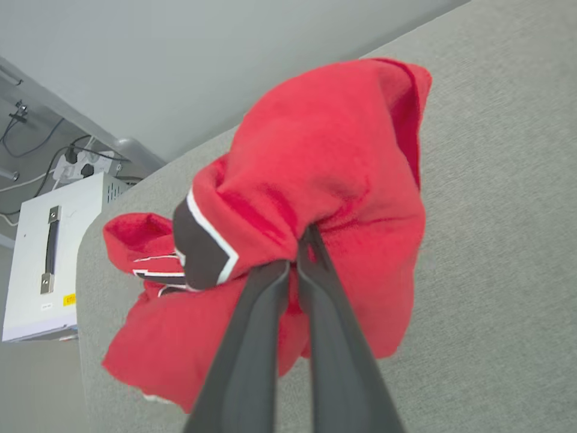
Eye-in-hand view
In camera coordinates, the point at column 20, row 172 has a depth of 102 centimeters.
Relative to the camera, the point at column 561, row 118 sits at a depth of 26 centimeters.
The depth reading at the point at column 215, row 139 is 39 centimeters.
